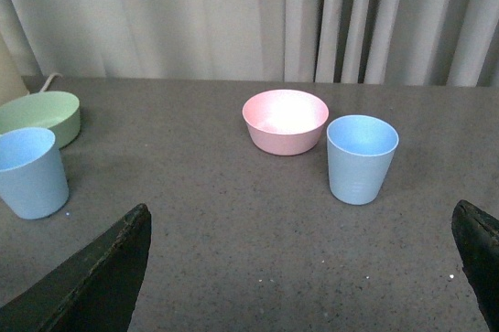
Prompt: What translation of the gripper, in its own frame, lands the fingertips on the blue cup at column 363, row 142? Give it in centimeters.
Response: 10.1 centimetres right, then 16.0 centimetres down, then 29.4 centimetres forward

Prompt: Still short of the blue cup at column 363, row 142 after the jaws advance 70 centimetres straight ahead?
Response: no

